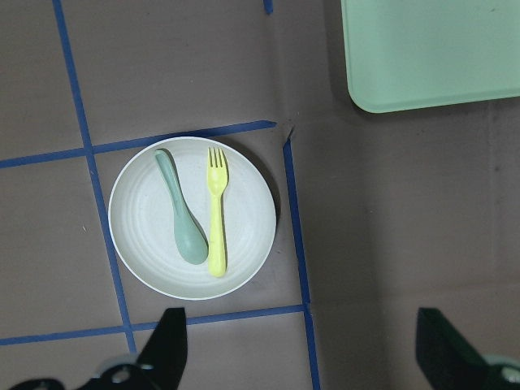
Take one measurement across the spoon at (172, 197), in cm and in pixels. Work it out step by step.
Physical size ≈ 15.4 cm
Edges: (154, 153), (200, 264)
Size in pixels = sqrt((200 - 154)^2 + (264 - 153)^2) = 120 px
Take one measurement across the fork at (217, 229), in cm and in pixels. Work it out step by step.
Physical size ≈ 16.5 cm
Edges: (217, 148), (217, 276)
Size in pixels = 276 - 148 = 128 px
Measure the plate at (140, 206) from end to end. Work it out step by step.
Physical size ≈ 20.6 cm
Edges: (109, 218), (275, 218)
Size in pixels = 275 - 109 = 166 px
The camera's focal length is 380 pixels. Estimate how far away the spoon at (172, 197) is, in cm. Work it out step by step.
Distance from the camera = focal length * physical size / size in pixels = 380 * 15.4 / 120 = 48.8 cm
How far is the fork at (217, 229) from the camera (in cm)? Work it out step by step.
Distance from the camera = focal length * physical size / size in pixels = 380 * 16.5 / 128 = 49.0 cm
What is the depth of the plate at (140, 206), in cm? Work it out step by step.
Distance from the camera = focal length * physical size / size in pixels = 380 * 20.6 / 166 = 47.2 cm
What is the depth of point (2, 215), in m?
0.499
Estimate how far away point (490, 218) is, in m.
0.477
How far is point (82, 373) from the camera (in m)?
0.543
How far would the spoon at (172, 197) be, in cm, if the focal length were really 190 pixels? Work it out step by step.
Distance from the camera = focal length * physical size / size in pixels = 190 * 15.4 / 120 = 24.4 cm
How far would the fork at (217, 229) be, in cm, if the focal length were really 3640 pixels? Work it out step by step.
Distance from the camera = focal length * physical size / size in pixels = 3640 * 16.5 / 128 = 469.2 cm
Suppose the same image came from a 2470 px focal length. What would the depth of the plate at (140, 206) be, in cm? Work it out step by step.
Distance from the camera = focal length * physical size / size in pixels = 2470 * 20.6 / 166 = 306.5 cm
